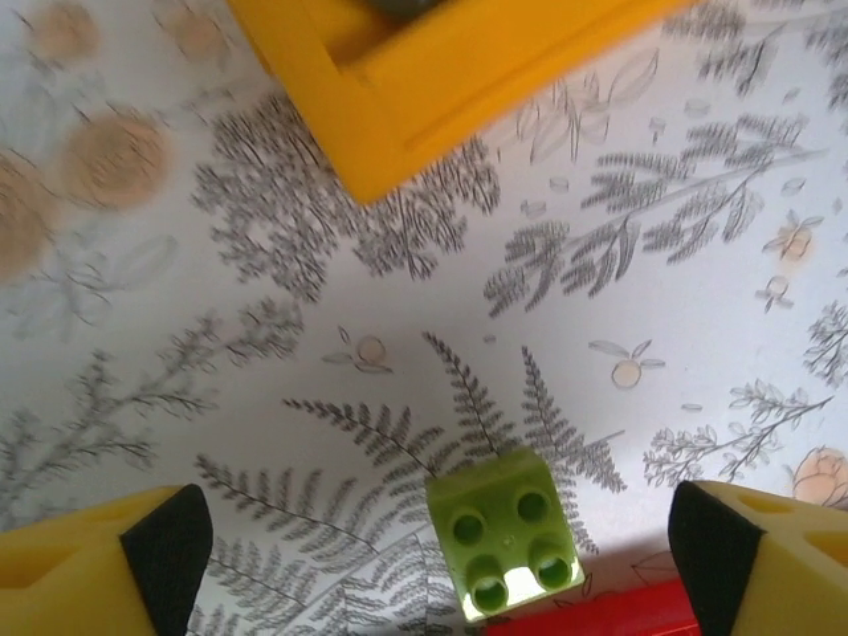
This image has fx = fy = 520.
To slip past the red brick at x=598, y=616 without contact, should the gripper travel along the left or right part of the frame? Left
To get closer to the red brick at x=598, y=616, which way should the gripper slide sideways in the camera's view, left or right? Right
